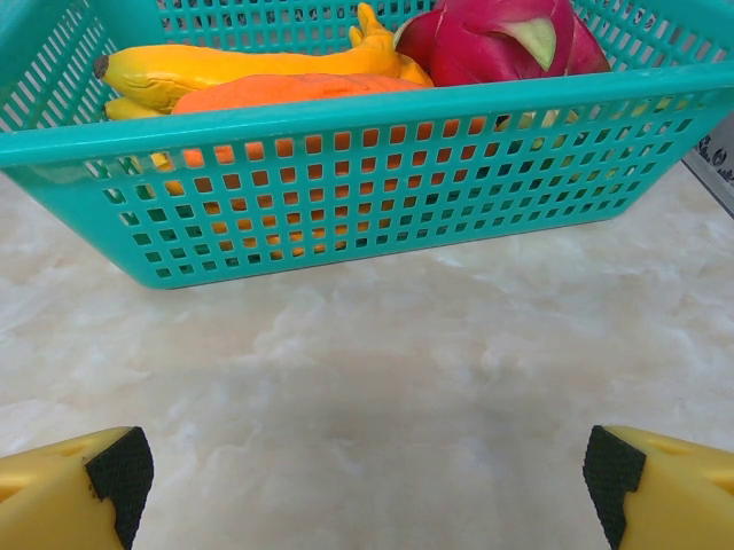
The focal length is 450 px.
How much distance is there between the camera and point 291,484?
0.168m

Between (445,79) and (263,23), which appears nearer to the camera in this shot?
(445,79)

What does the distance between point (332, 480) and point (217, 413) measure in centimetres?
5.6

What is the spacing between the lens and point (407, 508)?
0.162m

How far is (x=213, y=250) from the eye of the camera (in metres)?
0.207

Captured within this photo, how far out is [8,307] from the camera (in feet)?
0.731

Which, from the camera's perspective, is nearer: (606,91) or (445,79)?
(606,91)

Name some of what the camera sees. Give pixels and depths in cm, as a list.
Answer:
- teal basket (377,183): 19.0 cm

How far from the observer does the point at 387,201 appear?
0.208 metres

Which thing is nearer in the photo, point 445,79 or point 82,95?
point 82,95

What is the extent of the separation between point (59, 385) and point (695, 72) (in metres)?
0.289

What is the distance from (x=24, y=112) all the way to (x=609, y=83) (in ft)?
0.761

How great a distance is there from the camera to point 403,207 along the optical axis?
21.0cm

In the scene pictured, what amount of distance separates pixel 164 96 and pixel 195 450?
0.178m

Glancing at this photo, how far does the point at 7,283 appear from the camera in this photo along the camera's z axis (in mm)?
234

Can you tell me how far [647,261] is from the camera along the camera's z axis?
0.249 m

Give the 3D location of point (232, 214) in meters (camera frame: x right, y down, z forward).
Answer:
(-0.056, -0.027, 0.186)

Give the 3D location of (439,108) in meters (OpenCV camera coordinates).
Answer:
(0.024, -0.057, 0.150)
